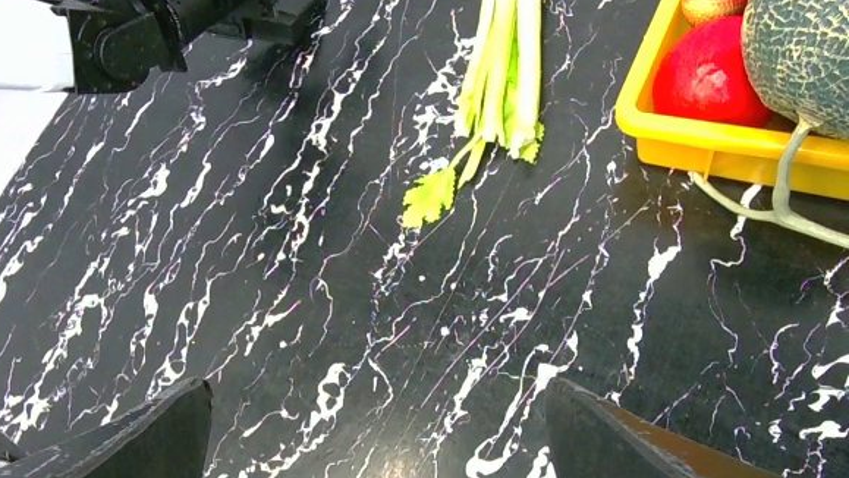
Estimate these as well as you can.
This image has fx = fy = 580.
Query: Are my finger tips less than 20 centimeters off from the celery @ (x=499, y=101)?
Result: Nope.
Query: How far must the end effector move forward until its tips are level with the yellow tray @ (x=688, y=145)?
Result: 24.0 centimeters.
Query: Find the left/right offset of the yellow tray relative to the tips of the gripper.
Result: Right 19.7 centimeters.
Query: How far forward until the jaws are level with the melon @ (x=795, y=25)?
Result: 19.1 centimeters.
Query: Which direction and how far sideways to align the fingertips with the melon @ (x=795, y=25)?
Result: Right 19.1 centimeters.
